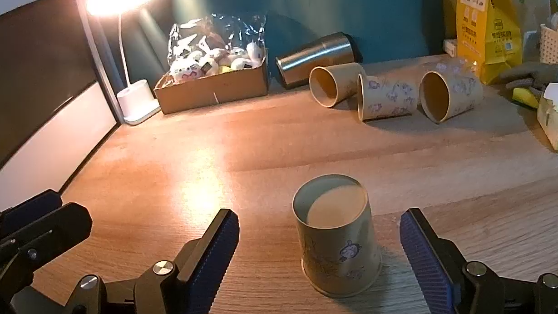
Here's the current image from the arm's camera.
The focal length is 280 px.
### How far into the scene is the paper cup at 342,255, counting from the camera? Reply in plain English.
That's 18.4 centimeters.

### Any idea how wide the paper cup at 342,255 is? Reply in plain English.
I'd estimate 5.3 centimeters.

